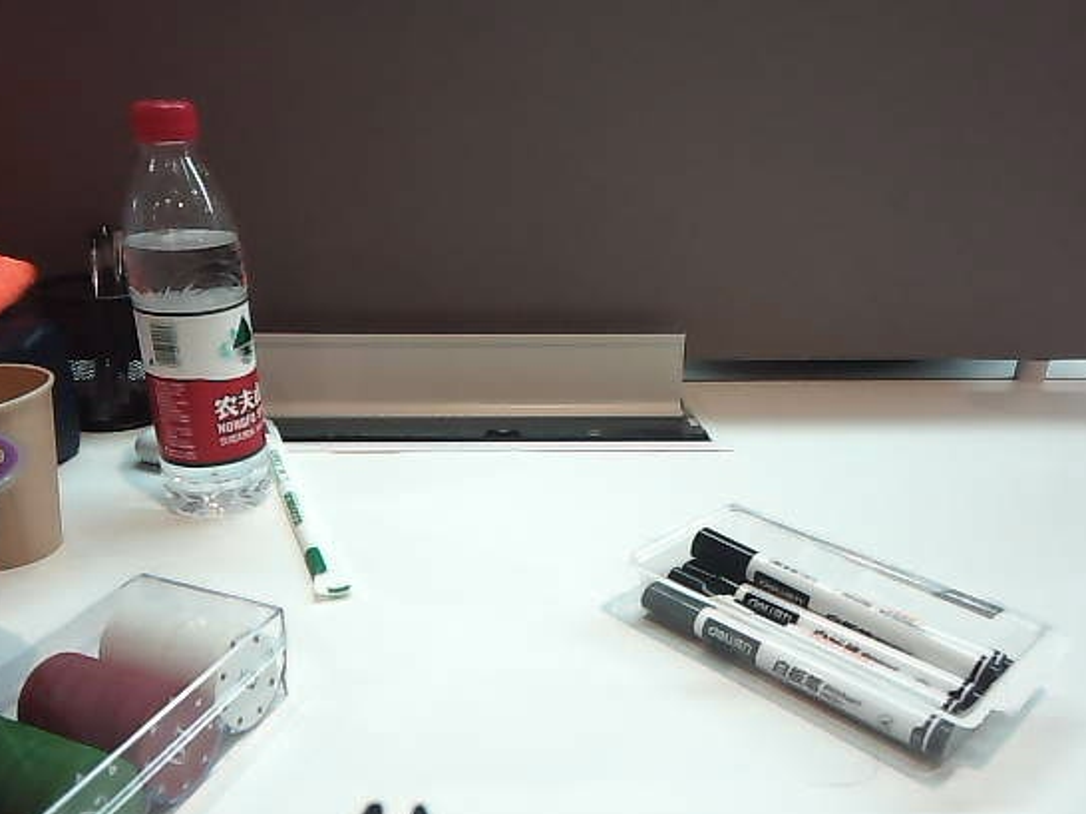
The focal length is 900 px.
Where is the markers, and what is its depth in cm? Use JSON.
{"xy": [816, 633], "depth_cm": 39.7}
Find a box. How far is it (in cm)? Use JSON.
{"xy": [1019, 659], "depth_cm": 36.3}
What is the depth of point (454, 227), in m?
0.695
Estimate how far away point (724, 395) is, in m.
0.741
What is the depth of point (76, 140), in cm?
66.1
